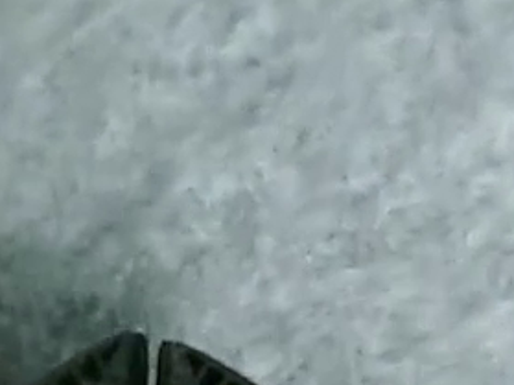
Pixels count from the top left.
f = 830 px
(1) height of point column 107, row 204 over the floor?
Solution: 0.0 centimetres
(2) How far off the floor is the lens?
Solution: 13.6 centimetres
